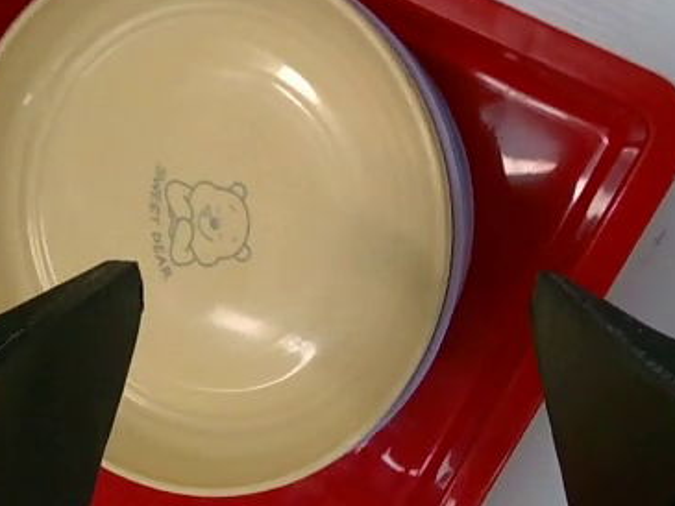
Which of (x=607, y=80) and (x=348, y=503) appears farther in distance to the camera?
(x=348, y=503)

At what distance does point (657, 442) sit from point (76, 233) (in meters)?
0.256

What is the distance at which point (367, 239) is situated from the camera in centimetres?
24.7

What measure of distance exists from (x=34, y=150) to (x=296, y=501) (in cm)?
20.4

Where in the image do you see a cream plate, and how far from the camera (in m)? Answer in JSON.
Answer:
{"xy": [204, 216], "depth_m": 0.280}

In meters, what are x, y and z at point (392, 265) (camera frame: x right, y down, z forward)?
(0.019, 0.004, 0.242)

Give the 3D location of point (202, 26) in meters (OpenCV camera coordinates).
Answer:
(-0.049, -0.082, 0.259)

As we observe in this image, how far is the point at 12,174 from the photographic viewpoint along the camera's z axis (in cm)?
29.3

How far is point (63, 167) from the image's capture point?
29.2 cm

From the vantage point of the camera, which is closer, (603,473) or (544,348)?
(603,473)

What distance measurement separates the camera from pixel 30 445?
0.106m

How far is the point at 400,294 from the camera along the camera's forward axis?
24.2cm

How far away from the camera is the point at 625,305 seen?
0.303 m

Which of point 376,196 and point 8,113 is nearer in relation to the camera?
point 376,196

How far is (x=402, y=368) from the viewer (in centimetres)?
24.1

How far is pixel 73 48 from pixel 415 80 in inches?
5.40

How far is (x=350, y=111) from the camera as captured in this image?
240 millimetres

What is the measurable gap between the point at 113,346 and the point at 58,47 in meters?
0.179
